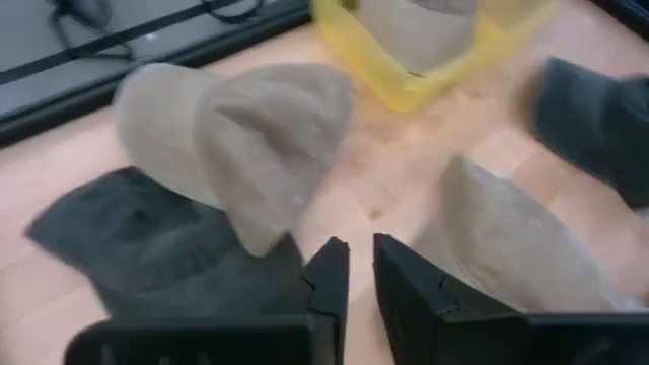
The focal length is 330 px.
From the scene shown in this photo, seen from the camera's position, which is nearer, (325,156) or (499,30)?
(325,156)

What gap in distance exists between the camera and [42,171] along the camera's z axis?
0.303m

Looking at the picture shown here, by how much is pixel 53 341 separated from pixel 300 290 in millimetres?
290

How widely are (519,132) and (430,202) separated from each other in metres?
0.158

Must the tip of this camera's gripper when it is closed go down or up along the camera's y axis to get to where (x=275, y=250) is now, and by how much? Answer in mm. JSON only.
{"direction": "down", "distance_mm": 35}

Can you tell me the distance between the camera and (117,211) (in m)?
0.264

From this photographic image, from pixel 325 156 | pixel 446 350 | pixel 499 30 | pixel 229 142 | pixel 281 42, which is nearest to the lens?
pixel 446 350

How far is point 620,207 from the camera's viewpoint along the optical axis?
1.189 ft

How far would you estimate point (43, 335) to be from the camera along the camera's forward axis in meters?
0.250

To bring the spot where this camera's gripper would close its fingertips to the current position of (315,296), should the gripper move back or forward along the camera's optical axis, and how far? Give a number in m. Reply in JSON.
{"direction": "back", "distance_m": 0.044}

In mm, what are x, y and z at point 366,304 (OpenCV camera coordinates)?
(35, 103, 287)

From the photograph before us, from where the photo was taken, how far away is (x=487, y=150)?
373 millimetres

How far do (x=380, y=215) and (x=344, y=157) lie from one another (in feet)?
0.237

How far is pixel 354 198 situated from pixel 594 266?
0.655 ft

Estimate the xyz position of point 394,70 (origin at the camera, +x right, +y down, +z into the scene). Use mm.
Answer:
(69, -118, 335)

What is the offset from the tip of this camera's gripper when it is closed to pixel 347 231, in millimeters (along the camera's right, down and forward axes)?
(9, 24, 203)

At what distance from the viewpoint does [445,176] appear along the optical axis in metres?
0.352

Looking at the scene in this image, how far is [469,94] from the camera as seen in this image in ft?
1.334

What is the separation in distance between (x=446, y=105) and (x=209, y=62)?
11.19 inches

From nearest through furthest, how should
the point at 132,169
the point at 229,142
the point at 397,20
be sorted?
the point at 229,142
the point at 132,169
the point at 397,20

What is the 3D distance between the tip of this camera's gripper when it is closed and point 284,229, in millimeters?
134

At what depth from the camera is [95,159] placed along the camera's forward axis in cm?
31.5

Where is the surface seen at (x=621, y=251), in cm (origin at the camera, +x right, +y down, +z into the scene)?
(30.6, 6.8, 33.8)

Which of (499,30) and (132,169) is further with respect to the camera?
(499,30)

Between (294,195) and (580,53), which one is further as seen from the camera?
(580,53)

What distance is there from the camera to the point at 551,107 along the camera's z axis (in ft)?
1.225

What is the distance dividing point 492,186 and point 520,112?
17.6 cm
